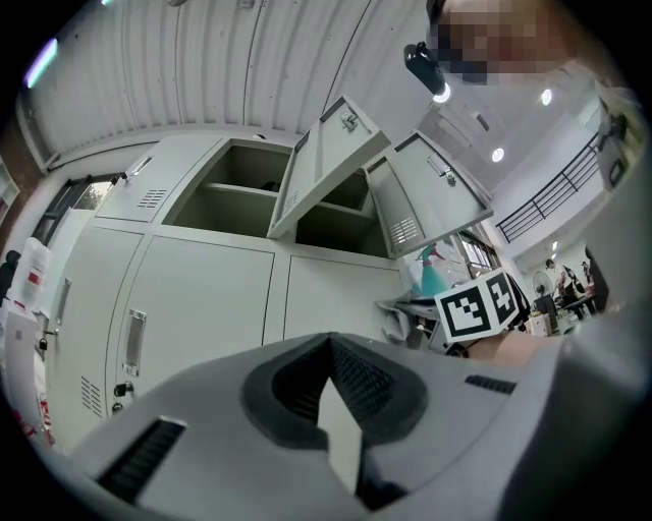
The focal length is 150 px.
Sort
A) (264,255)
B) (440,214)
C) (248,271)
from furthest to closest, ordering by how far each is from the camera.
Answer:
(440,214) > (264,255) > (248,271)

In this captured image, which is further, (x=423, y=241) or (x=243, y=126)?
(x=243, y=126)

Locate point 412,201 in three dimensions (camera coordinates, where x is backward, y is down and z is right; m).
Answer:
(-0.374, -0.160, 0.230)

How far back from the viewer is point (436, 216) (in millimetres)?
312

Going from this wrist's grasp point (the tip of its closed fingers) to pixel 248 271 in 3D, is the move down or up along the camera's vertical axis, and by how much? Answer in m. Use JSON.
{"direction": "up", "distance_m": 0.035}

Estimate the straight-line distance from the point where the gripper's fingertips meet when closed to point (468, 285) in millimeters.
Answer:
157

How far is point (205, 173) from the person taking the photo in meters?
0.34

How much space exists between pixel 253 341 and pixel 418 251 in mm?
556

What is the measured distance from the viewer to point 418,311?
0.728ft

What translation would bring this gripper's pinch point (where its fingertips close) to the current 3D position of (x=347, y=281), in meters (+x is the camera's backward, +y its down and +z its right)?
(-0.195, -0.011, 0.032)

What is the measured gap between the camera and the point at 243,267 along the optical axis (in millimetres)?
251

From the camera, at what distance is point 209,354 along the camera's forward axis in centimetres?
17.1

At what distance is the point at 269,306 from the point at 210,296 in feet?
0.33

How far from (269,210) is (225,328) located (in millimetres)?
374

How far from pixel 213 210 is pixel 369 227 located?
55.4 cm

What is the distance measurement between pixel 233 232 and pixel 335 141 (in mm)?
482

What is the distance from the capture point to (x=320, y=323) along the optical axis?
249 mm

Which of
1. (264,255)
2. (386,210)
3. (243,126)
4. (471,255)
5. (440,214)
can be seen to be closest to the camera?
(264,255)

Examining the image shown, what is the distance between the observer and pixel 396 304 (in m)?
0.29

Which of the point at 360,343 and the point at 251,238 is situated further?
the point at 251,238

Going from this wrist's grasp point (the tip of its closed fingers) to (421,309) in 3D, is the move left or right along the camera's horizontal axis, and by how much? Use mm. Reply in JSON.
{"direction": "right", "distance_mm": 145}

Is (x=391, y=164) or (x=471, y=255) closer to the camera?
(x=391, y=164)

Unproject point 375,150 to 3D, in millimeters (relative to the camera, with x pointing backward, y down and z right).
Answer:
(-146, -124, 53)

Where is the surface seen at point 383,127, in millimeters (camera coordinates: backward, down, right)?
(-1059, -1176, 491)

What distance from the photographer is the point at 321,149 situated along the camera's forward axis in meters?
0.28

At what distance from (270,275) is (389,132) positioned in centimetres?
157.8

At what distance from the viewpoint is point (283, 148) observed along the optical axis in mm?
483
